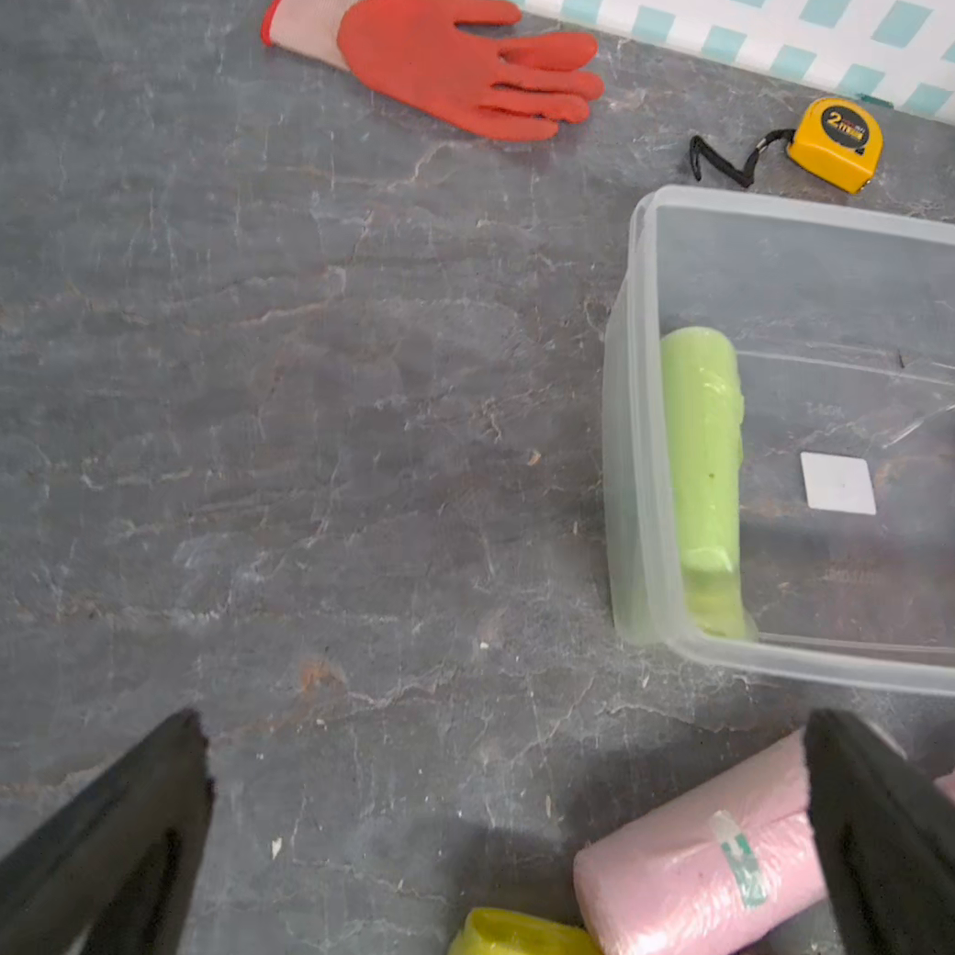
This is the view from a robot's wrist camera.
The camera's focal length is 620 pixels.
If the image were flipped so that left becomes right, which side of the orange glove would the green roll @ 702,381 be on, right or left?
Left
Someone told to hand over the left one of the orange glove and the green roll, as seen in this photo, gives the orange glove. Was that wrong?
No
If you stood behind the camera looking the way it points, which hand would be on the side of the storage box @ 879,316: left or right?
Right
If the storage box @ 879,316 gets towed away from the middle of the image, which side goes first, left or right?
Right
